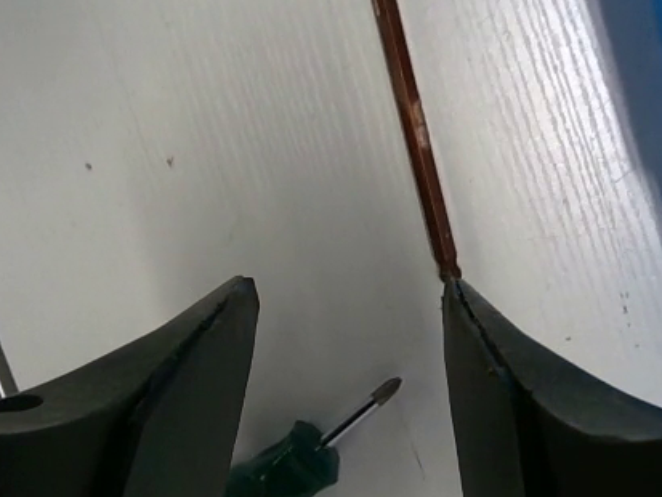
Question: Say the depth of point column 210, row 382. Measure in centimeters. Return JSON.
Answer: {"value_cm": 11.3}

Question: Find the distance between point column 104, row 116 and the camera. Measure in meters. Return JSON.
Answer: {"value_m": 0.249}

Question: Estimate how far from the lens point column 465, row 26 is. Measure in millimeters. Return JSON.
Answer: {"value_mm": 215}

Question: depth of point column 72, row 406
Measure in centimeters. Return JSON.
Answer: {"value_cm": 7.8}

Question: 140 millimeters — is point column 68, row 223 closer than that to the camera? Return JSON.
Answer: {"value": false}

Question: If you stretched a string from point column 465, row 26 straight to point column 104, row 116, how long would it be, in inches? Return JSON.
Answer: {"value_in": 5.6}

